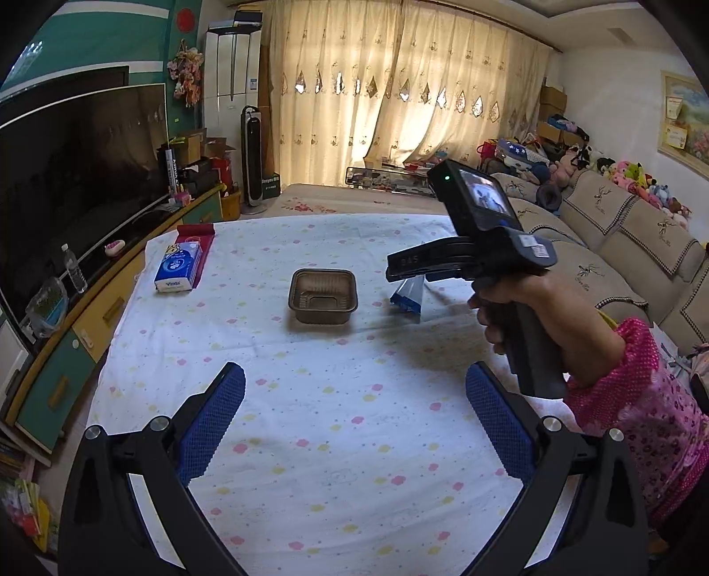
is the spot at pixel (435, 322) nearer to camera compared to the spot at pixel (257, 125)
Yes.
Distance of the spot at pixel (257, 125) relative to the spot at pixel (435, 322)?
About 2.32 meters apart.
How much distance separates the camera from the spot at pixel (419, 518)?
0.14 meters or so.
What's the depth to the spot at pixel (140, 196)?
It's about 1.27 meters away.
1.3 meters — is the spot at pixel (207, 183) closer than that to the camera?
No.
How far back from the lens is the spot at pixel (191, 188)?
1.56 meters, roughly.
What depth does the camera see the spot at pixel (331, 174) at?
Somewhere near 2.64 meters.
